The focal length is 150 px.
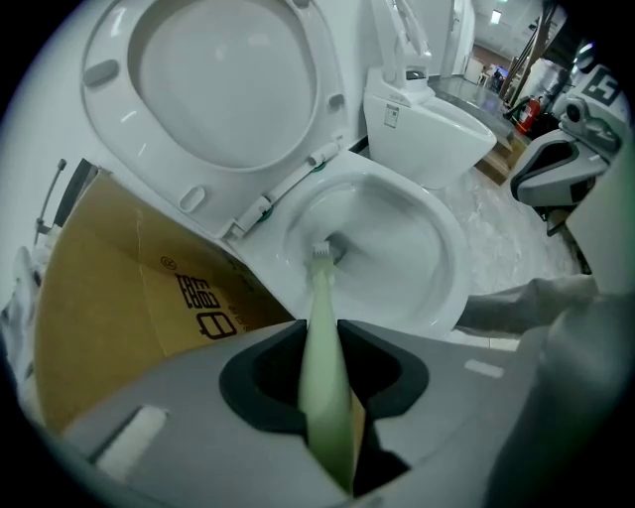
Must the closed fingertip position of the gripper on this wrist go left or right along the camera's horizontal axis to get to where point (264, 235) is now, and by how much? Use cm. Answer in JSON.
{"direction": "left", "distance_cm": 11.3}

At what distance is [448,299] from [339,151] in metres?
0.392

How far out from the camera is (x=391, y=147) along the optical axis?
62.6 centimetres

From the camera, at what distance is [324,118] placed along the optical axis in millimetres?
229

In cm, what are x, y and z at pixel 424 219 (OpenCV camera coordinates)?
(22.2, -6.7, 27.8)

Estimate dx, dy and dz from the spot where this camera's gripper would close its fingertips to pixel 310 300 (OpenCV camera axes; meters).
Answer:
(-0.023, 0.024, 0.120)

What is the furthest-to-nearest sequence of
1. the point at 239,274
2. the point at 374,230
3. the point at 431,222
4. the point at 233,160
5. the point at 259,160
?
the point at 239,274, the point at 374,230, the point at 431,222, the point at 259,160, the point at 233,160

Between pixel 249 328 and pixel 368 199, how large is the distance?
1.308 ft

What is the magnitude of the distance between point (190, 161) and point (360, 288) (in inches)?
15.82

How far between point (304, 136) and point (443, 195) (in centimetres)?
88.8

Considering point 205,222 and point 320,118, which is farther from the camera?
point 320,118

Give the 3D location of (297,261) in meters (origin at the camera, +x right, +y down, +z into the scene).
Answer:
(-0.051, 0.024, 0.342)

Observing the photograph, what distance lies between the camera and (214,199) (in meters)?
0.187

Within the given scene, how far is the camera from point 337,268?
0.425 metres

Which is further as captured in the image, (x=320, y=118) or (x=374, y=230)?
(x=374, y=230)

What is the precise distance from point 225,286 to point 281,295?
0.187 m

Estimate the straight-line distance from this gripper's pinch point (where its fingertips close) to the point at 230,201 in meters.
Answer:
0.221

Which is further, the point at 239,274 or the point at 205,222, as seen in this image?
the point at 239,274

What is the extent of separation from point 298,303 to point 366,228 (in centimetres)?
28.1

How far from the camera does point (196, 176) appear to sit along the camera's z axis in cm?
14.8

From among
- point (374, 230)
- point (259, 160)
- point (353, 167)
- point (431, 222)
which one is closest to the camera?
point (259, 160)

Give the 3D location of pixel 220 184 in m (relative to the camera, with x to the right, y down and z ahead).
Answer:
(-0.139, -0.095, 0.180)

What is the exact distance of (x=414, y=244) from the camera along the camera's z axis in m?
0.318

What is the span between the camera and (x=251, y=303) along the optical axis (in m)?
0.364

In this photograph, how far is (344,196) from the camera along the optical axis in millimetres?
375

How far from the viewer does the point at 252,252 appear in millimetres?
268

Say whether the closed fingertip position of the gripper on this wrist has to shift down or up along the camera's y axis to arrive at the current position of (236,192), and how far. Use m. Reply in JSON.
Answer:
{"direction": "up", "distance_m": 0.144}
